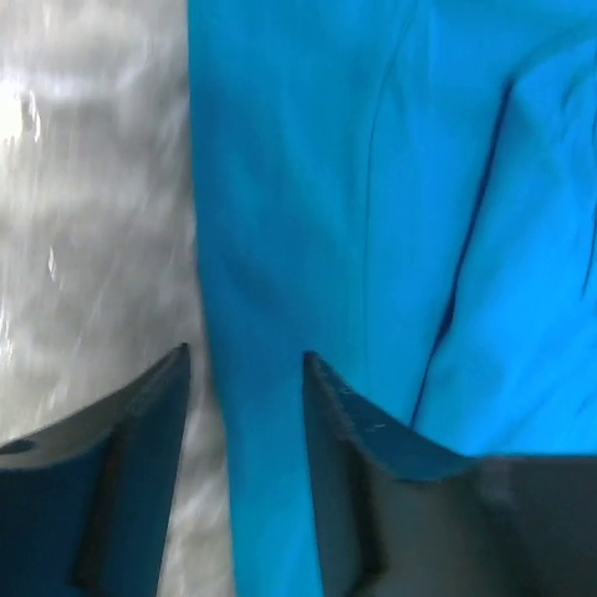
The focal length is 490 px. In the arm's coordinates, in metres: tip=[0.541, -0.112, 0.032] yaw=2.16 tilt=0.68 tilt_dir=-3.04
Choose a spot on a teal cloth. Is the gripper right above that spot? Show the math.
Teal cloth: at (430, 177)
Going straight down, the gripper lands at: (236, 348)
Gap right in the picture ≈ 0.067 m
Gap up in the picture ≈ 0.054 m
Picture right, in the arm's axes = (cos(yaw), sin(yaw)) = (cos(2.16), sin(2.16)) = (-0.556, 0.831)
Picture up, in the arm's axes = (-sin(yaw), cos(yaw)) = (-0.831, -0.556)
Move = gap right × picture right + gap up × picture up = 0.067 × (-0.556, 0.831) + 0.054 × (-0.831, -0.556) = (-0.082, 0.026) m
New position = tip + move = (0.541, -0.112) + (-0.082, 0.026) = (0.459, -0.086) m
Distance to move = √((-0.082)² + 0.026²) = 0.086 m
Lined up (within 0.02 m)? 0.086 ≥ 0.02, so no
